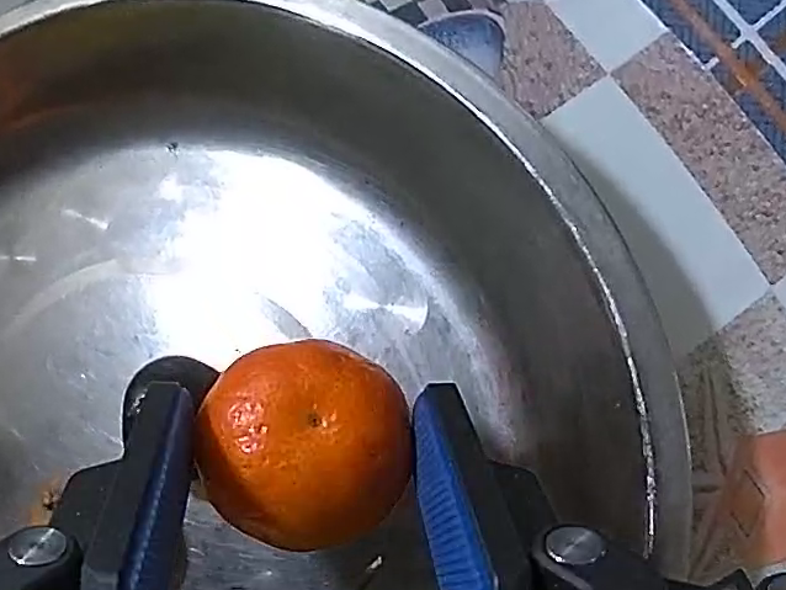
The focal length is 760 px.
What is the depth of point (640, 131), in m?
0.160
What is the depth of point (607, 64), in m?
0.167
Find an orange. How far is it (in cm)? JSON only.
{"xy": [306, 458], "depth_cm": 11.4}
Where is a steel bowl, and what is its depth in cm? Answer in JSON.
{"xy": [595, 228], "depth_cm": 12.6}
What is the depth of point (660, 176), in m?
0.155
